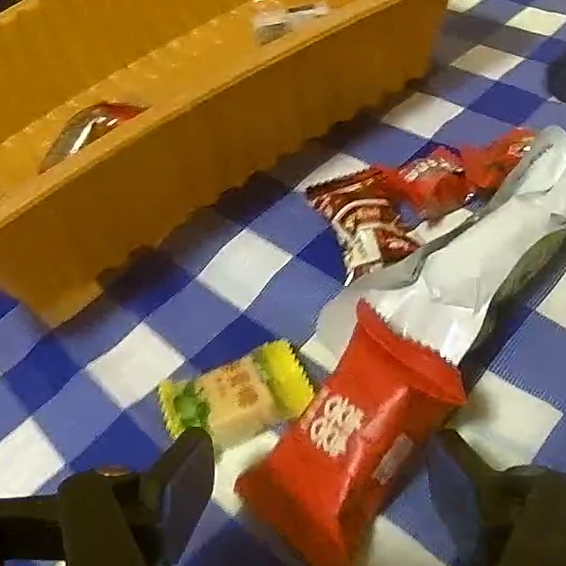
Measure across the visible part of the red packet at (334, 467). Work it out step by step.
Actual span ~ 6.2 cm
Edges: (283, 540), (423, 344)
Apparent span = sqrt((423 - 283)**2 + (540 - 344)**2) = 241 px
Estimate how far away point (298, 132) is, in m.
0.275
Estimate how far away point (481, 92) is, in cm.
28.9
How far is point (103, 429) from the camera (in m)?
0.206
